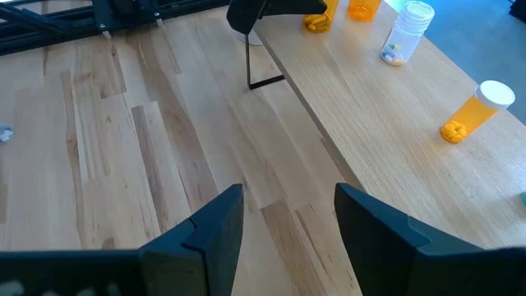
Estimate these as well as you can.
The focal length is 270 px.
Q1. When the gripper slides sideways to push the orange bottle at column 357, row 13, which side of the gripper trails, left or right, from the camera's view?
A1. Left.

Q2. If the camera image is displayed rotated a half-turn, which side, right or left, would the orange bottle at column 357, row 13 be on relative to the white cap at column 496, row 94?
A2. Right.

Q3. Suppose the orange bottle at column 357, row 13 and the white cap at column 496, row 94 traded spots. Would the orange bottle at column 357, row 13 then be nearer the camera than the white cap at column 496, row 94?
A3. Yes.

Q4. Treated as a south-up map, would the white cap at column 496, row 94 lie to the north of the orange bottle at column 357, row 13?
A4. Yes.

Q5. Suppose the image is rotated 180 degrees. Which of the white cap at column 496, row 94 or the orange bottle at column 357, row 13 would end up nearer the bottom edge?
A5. The orange bottle.

